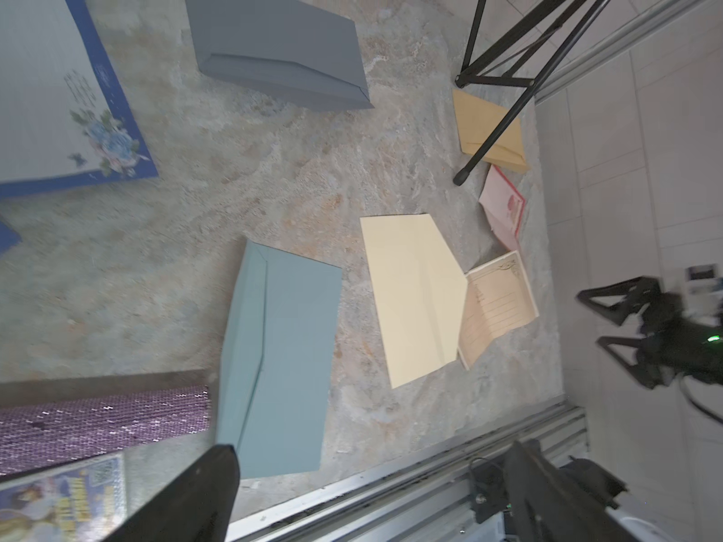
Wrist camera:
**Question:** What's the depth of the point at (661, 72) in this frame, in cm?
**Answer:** about 58.7 centimetres

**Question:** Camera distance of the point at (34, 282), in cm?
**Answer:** about 23.5 centimetres

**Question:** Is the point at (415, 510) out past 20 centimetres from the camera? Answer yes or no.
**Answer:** yes

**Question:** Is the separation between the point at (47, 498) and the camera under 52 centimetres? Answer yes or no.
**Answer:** yes

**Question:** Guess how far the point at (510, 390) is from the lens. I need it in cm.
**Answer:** about 53.1 centimetres

